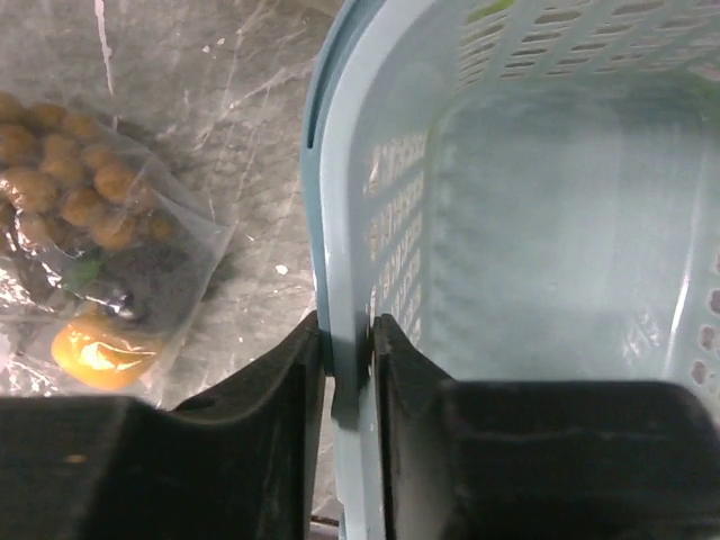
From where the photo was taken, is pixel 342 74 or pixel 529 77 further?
pixel 529 77

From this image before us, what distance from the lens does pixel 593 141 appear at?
0.240 metres

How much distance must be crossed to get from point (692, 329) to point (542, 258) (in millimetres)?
102

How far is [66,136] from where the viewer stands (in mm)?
250

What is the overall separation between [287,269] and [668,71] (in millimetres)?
242

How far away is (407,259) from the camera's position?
0.729ft

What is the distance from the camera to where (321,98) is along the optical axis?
10.3 centimetres

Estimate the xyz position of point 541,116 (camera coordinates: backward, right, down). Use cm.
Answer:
(-23.9, 9.4, -8.2)

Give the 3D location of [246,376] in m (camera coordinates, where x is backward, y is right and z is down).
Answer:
(-0.090, -0.025, 0.022)

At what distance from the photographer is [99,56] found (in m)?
0.281

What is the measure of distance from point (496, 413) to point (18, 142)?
0.291 metres

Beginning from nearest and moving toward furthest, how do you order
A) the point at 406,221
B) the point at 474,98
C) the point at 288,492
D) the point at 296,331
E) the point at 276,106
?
the point at 288,492
the point at 296,331
the point at 406,221
the point at 474,98
the point at 276,106

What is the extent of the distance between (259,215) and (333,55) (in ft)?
0.693

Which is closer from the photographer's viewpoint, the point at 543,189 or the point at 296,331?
the point at 296,331

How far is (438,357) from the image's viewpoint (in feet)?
0.969

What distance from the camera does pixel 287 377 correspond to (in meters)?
0.092

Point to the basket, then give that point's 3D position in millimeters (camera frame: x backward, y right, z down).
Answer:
(336, 169), at (-106, -8, -23)

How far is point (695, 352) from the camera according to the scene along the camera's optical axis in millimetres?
265
